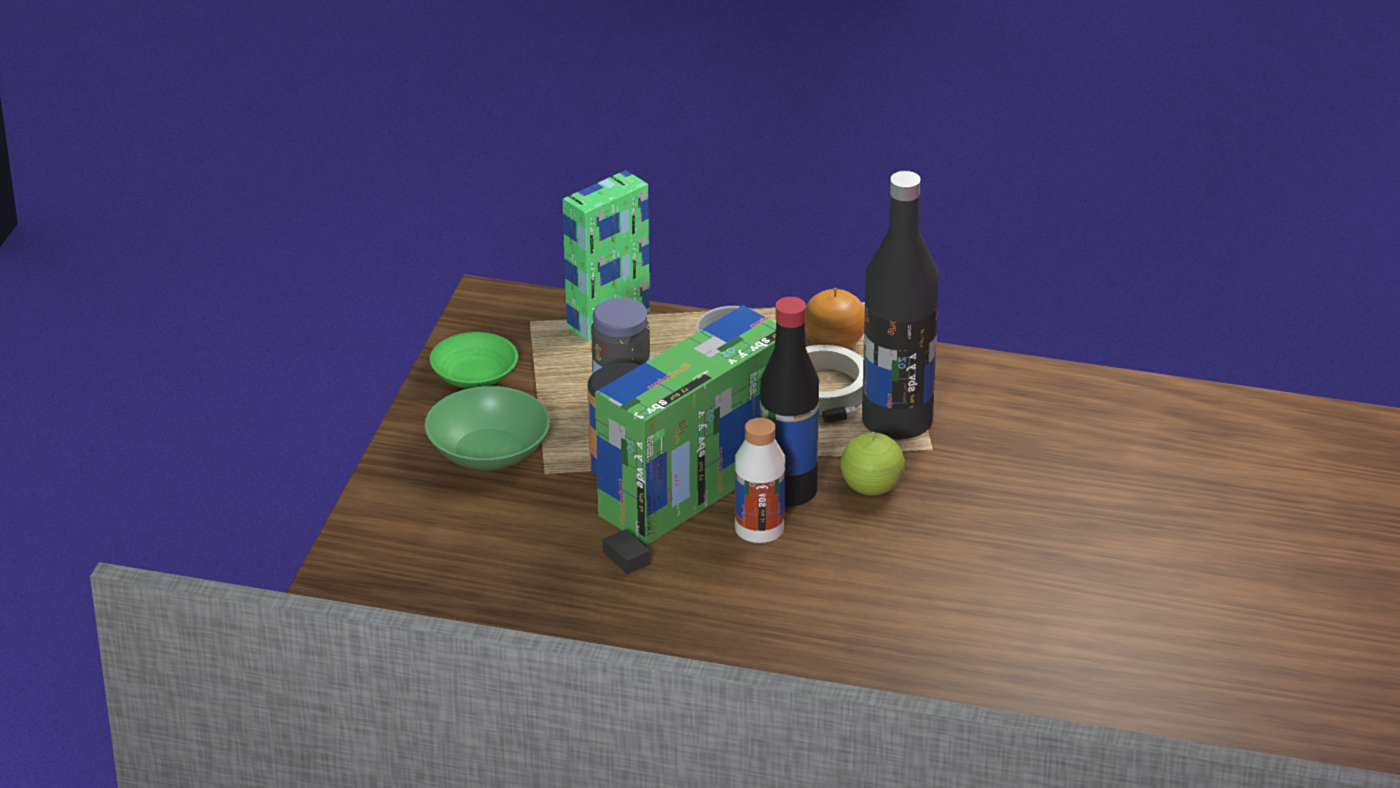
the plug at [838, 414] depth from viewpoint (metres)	3.84
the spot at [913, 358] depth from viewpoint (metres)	3.76
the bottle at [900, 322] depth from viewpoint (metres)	3.73
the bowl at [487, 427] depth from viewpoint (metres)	3.84
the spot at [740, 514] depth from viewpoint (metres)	3.67
